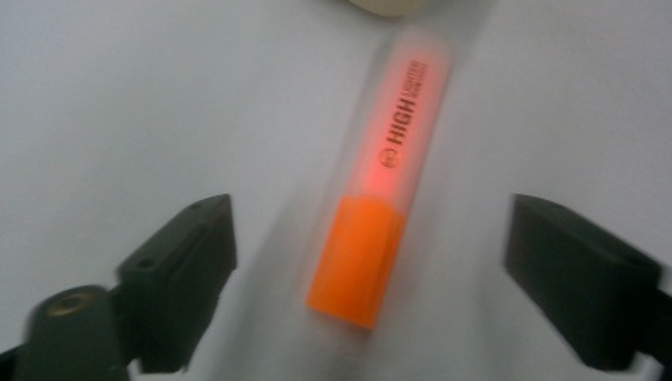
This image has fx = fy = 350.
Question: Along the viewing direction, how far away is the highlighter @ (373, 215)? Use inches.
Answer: 4.7

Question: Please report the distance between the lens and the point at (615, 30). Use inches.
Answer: 6.4

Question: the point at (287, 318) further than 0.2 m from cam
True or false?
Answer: false

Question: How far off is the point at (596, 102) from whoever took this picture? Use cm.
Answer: 15.0

